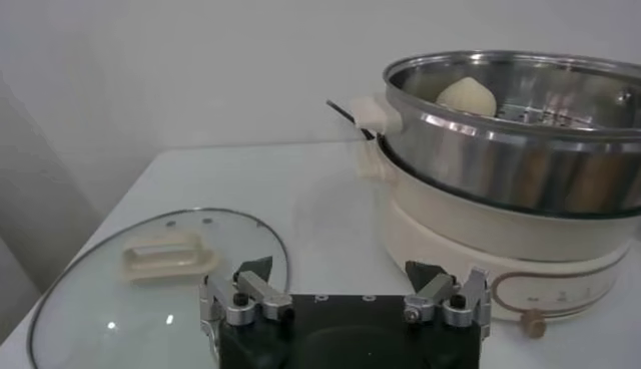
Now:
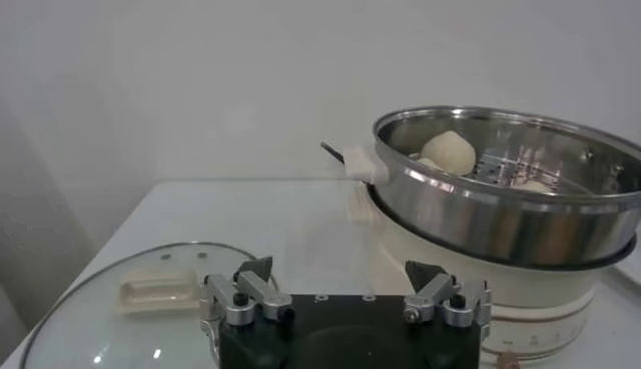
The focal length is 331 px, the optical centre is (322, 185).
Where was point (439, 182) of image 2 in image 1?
[459, 125]
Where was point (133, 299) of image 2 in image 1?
[139, 266]
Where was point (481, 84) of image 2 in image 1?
[500, 30]
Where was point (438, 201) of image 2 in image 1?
[457, 146]
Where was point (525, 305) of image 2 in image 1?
[554, 259]
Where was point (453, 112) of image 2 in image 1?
[471, 58]
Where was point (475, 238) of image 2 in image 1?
[498, 186]
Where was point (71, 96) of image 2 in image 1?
[64, 63]
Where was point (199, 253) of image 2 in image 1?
[204, 219]
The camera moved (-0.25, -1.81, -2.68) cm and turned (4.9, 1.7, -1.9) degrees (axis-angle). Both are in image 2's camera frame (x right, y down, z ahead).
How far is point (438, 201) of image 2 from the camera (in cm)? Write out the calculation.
Match in image 1: (457, 146)
Lens distortion: small
Without the rotation = (457, 146) rotated by (-4.9, -1.7, 1.9) degrees = (446, 179)
Shift in y = 179 − 201 = -22 px
Pixels from centre = 179 − 185 = -6 px
Depth = (focal length × move down − pixels from centre × move ahead) / shift = (331 × (-1.81) − (-6) × (-2.68)) / (-22) = (-599.11 − 16.08) / (-22) = -615.19 / (-22) = 28.0 cm
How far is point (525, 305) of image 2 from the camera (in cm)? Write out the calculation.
Match in image 1: (554, 259)
Lens distortion: small
Without the rotation = (554, 259) rotated by (-4.9, -1.7, 1.9) degrees = (542, 295)
Shift in x = 542 − 525 = 17 px
Pixels from centre = 542 − 322 = 220 px
Depth = (focal length × move right − pixels from centre × move ahead) / shift = (331 × (-0.25) − 220 × (-2.68)) / 17 = (-82.75 − (-589.6)) / 17 = 506.85 / 17 = 29.8 cm
